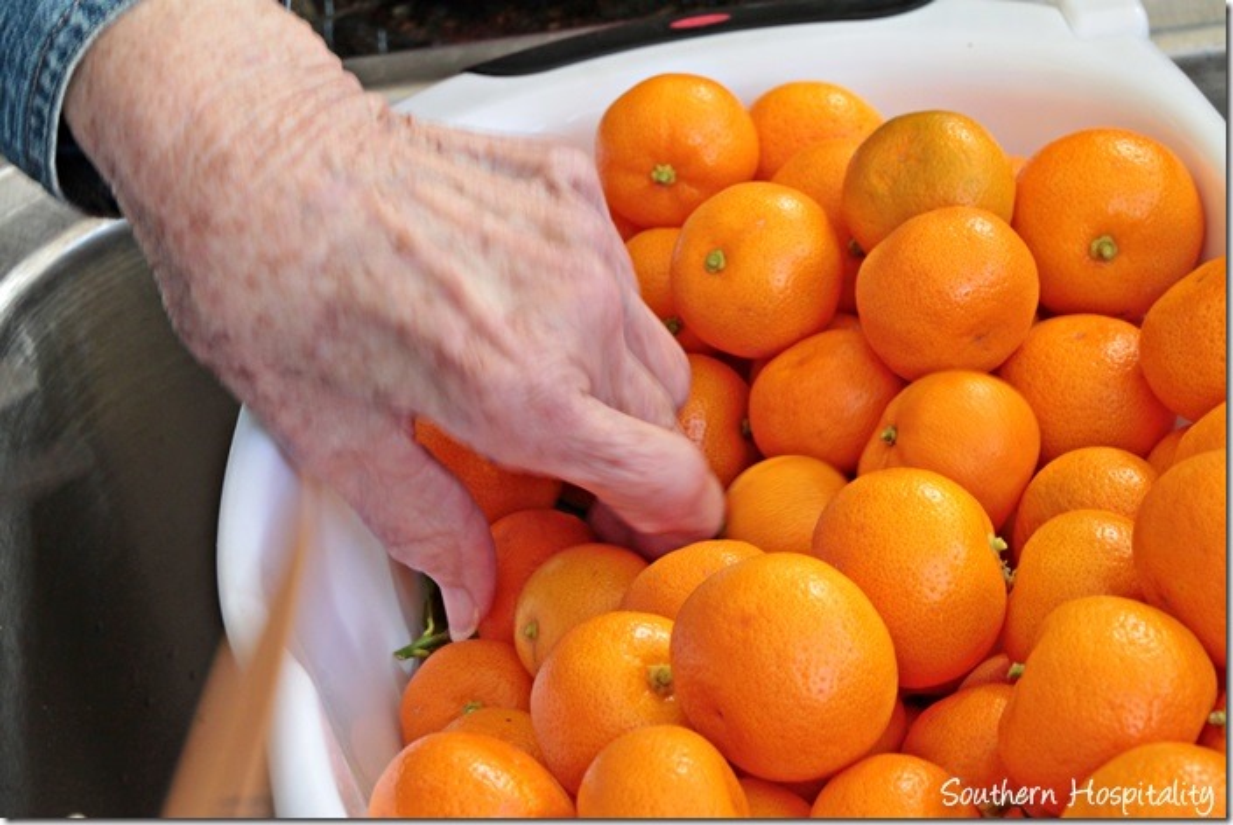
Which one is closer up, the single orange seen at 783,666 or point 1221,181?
single orange seen at 783,666
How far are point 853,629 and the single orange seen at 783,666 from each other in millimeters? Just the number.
19
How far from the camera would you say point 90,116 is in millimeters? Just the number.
507
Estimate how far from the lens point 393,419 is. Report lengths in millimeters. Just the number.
510
